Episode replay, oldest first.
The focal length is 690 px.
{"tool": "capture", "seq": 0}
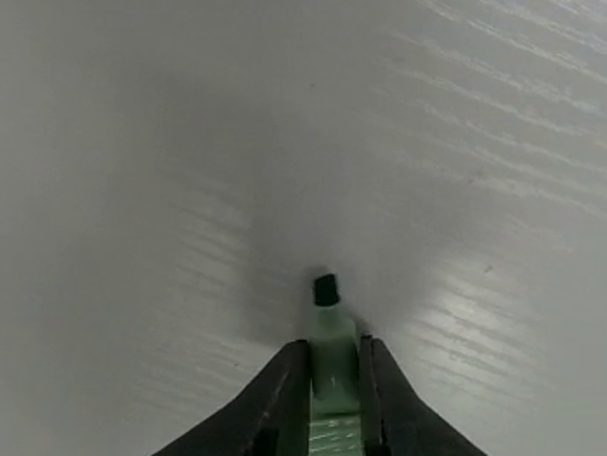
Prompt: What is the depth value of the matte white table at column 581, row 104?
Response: approx. 12.9 centimeters

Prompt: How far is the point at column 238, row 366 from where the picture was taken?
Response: approx. 15.9 centimeters

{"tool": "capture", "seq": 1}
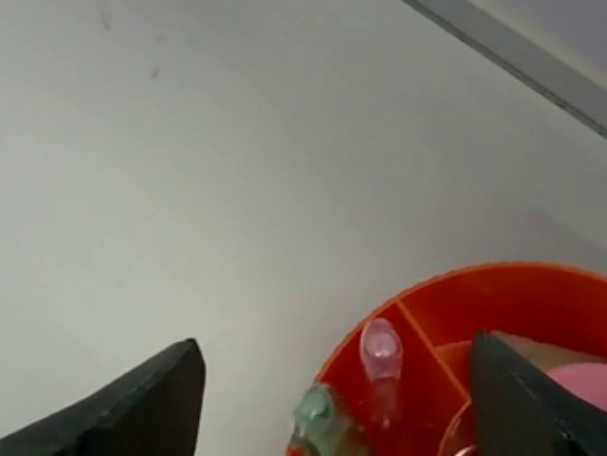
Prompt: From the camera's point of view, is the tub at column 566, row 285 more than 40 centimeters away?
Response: no

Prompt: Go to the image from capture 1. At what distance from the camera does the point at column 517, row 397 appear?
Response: approx. 10.3 centimeters

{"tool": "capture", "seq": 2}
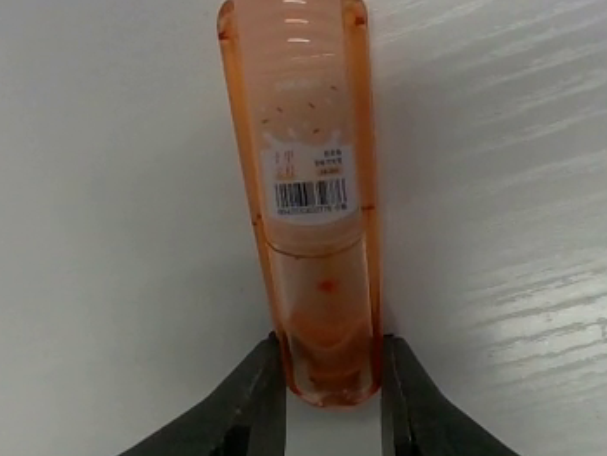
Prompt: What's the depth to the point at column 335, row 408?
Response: approx. 14.7 centimeters

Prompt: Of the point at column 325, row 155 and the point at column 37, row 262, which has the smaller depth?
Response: the point at column 325, row 155

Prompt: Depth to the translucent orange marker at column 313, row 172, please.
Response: approx. 12.7 centimeters

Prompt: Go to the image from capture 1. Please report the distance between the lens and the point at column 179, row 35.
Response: approx. 41.7 centimeters

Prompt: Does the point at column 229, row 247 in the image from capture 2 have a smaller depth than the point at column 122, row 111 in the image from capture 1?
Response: yes

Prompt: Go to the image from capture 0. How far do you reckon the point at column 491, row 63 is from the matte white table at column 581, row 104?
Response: approx. 2.0 centimeters

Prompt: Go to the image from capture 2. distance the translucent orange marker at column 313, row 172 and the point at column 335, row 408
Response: approx. 5.3 centimeters

